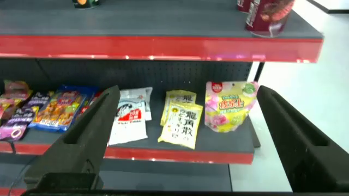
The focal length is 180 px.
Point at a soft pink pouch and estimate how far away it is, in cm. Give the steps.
Pixel: (229, 106)
Opposite edges: (205, 105), (252, 107)
Size in the image = sqrt((252 - 205)^2 + (107 - 105)^2) = 47 px
Actual size ≈ 16.3 cm
Distance = focal length * actual size / size in the image = 180 * 16.3 / 47 = 62.4 cm
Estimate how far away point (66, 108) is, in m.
0.730
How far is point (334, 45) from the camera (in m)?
1.993
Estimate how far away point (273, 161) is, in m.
1.130
